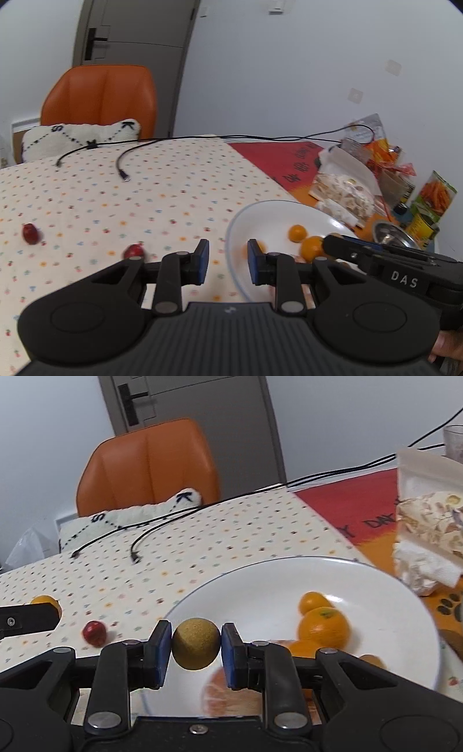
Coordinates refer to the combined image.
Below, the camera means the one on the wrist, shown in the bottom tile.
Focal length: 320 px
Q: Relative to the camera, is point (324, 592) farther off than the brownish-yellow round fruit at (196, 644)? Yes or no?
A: yes
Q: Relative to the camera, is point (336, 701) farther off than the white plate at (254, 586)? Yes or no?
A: no
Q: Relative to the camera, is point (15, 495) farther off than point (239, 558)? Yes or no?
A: yes
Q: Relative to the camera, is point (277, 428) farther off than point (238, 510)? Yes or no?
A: yes
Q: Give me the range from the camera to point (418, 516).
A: 301 millimetres
